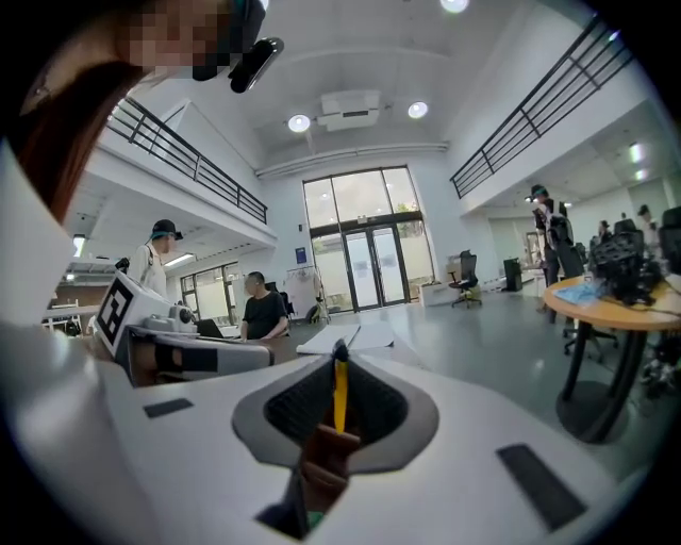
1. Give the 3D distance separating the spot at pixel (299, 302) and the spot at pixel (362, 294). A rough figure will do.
Approx. 5 feet.
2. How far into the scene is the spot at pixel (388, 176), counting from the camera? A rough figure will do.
Approx. 14 feet.
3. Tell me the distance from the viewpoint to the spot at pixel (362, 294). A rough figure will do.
Approx. 14 feet.
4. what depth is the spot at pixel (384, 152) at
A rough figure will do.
Approx. 13 feet.
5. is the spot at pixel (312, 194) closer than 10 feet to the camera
Nope.
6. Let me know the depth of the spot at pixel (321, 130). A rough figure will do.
Approx. 12 feet.
